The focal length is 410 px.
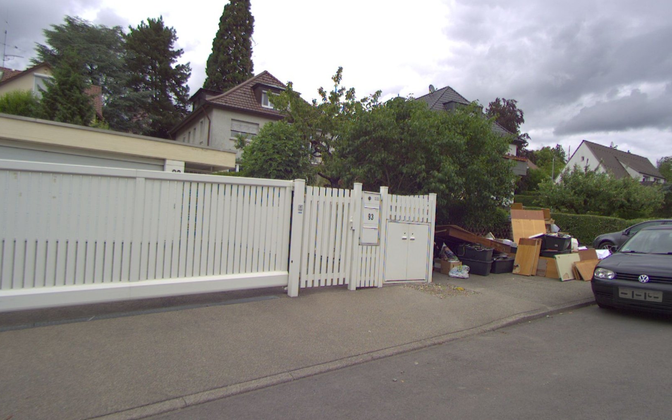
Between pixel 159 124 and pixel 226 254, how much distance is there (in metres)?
47.7

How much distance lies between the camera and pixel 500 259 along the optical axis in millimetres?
10134

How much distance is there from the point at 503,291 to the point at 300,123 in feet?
27.3

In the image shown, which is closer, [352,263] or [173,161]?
[352,263]

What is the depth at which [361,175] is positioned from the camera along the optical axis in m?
8.61

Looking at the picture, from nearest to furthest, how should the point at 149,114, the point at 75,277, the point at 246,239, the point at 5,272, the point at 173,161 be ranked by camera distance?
the point at 5,272 < the point at 75,277 < the point at 246,239 < the point at 173,161 < the point at 149,114

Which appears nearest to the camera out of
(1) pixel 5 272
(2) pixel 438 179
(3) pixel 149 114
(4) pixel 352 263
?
(1) pixel 5 272

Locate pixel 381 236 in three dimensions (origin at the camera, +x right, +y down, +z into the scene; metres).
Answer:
(0.80, 0.44, 7.26)

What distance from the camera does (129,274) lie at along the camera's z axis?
16.1 feet

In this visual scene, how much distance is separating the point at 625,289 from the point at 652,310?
64 cm

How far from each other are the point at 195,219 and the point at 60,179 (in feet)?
5.34

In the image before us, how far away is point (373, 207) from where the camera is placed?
712cm

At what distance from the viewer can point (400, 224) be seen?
7.57 m

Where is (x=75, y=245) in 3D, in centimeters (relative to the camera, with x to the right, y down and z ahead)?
(-300, 39, 455)

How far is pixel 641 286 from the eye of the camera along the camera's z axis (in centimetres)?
587

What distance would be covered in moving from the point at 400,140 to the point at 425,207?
59.1 inches

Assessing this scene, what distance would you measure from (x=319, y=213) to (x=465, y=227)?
6.52 m

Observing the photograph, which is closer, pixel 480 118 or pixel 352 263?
pixel 352 263

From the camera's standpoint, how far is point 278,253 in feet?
20.3

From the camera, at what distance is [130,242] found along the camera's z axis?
4893 mm

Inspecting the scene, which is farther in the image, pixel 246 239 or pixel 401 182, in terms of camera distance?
pixel 401 182

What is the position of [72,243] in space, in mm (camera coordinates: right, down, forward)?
(-3025, 373, 4528)

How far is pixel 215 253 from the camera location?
5.61 meters
